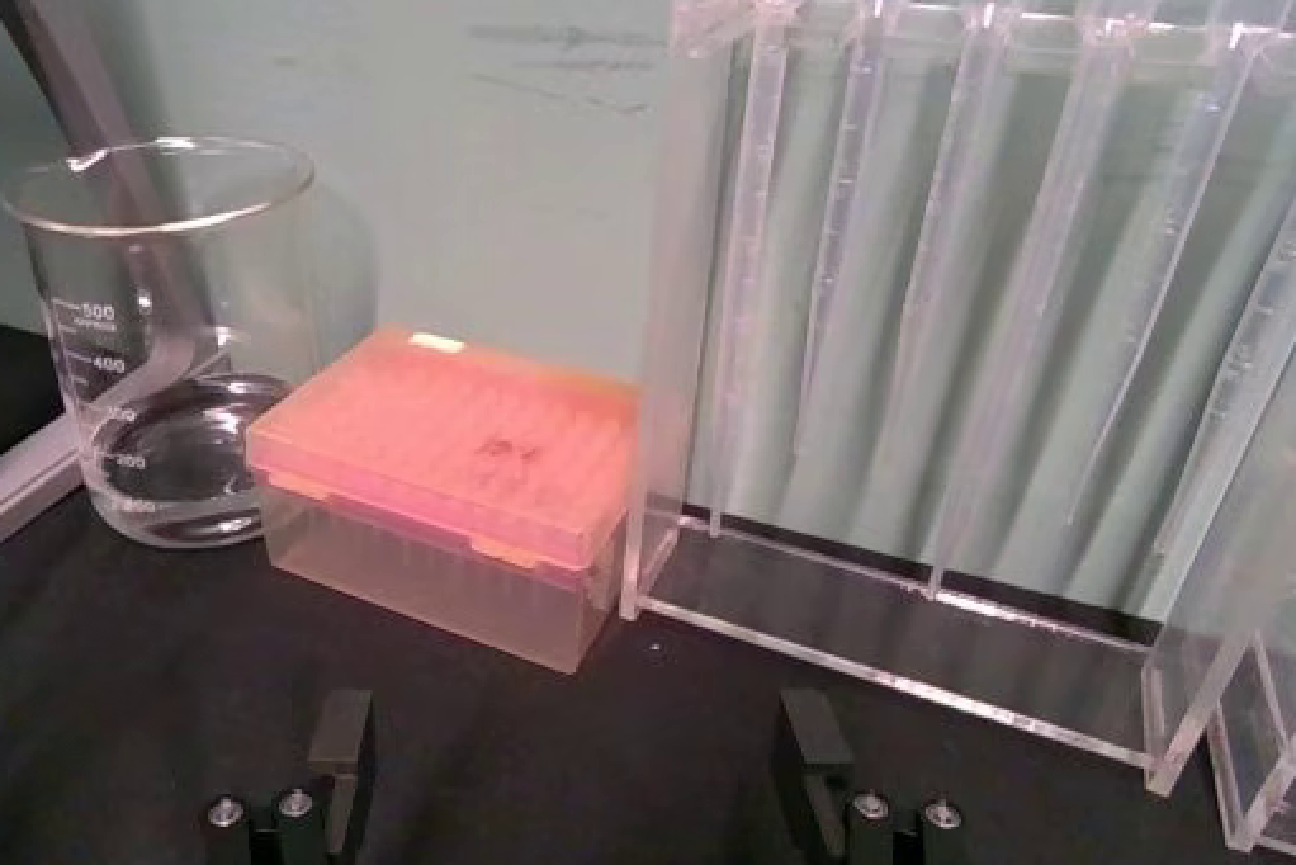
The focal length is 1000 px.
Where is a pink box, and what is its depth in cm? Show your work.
Location: (442, 478)
Edges: (248, 429), (619, 535)
Span in the image = sqrt((619 - 248)^2 + (535 - 429)^2) = 386 px
Physical span ≈ 11.8 cm
Depth = focal length * physical span / span in the image = 1000 * 11.8 / 386 = 30.6 cm
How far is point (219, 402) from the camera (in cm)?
31.7
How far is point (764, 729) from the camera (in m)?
0.276
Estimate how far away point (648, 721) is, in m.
0.278
